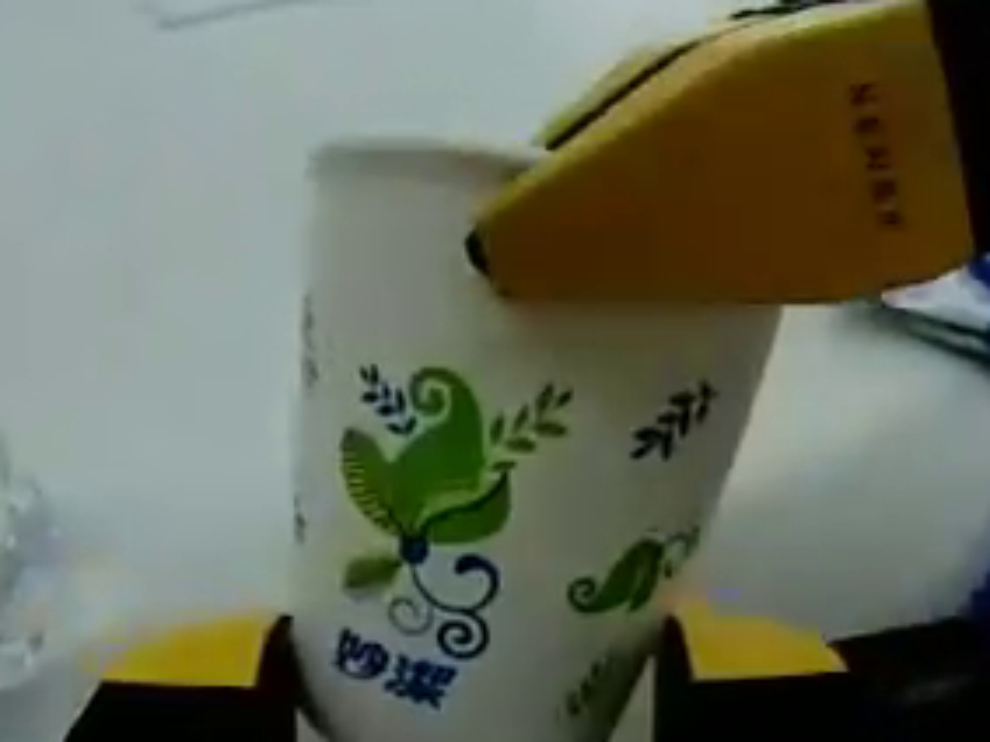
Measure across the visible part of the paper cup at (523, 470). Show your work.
True size ≈ 5.5 cm
Edge pixels: (300, 456), (722, 484)
Size in pixels = √((722 − 300)² + (484 − 456)²) = 423 px
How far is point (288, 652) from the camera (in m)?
0.099
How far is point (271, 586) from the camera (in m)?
0.153
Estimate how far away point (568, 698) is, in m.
0.090
